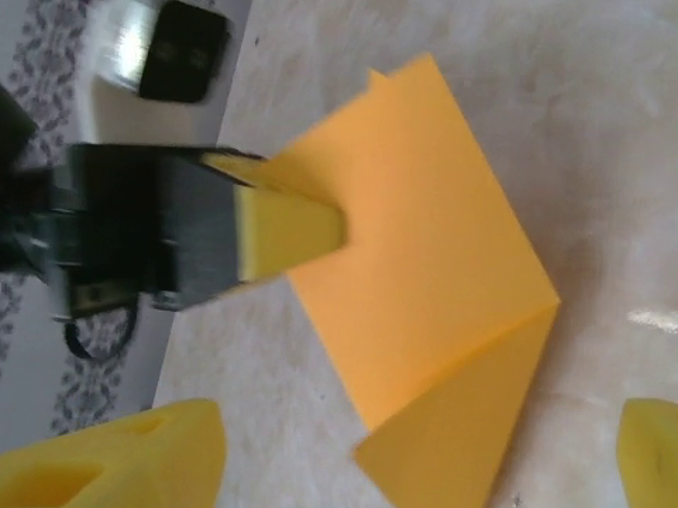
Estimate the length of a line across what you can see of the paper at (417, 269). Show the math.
Actual span ≈ 14.8 cm
Edges: (356, 99), (492, 477)
Apparent span = √((492 − 356)² + (477 − 99)²) = 402 px
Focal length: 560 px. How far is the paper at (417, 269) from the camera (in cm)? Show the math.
Depth = focal length × actual span ÷ apparent span = 560 × 14.8 ÷ 402 = 20.6 cm
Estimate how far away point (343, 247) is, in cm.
20.1
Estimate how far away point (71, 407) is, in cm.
69.0
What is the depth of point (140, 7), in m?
0.193
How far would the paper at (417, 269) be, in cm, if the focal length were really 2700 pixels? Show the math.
Depth = focal length × actual span ÷ apparent span = 2700 × 14.8 ÷ 402 = 99.4 cm
